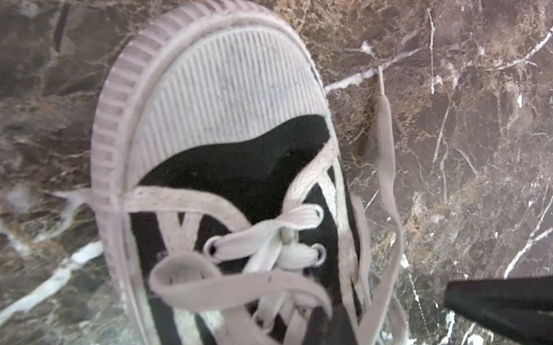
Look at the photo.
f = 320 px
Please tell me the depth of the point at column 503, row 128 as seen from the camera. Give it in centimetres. Approx. 25.8 cm
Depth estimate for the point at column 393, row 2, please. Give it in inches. Approx. 7.4 in
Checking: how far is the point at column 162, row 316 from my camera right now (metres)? Approx. 0.115 m
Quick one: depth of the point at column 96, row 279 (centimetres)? Approx. 14.1 cm
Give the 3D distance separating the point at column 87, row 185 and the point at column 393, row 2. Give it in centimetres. Approx. 18.5 cm
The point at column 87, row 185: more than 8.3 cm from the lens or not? Yep
